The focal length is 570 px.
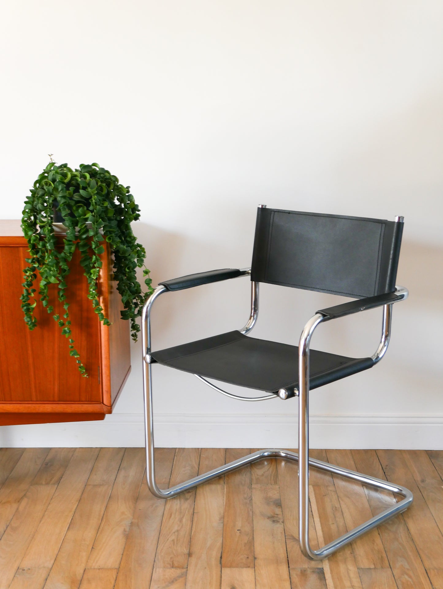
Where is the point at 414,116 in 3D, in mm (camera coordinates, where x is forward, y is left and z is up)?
(1989, -676, 627)

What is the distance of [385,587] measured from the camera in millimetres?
1438

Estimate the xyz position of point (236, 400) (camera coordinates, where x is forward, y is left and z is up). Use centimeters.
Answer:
(220, -6, -41)

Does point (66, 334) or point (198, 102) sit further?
point (198, 102)

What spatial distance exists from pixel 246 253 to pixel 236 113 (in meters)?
0.50

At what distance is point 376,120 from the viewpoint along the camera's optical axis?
200 cm

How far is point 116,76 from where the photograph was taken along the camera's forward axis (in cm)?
201

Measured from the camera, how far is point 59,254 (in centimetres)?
163

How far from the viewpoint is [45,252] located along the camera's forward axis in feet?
5.36

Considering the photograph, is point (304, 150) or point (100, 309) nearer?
point (100, 309)

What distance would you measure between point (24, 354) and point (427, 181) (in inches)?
58.8

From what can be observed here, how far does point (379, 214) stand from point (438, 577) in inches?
46.6

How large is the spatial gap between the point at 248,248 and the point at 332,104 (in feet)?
1.93

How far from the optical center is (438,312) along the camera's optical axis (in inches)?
83.1

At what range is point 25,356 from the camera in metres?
1.76

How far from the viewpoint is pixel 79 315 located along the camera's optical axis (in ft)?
5.65

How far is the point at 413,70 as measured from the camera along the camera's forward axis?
196cm

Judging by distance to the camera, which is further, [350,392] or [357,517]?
[350,392]

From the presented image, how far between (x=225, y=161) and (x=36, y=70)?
2.43 feet

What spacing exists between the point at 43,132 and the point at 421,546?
1.82 meters

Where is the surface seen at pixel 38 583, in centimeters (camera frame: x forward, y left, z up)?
(146, 47, -74)
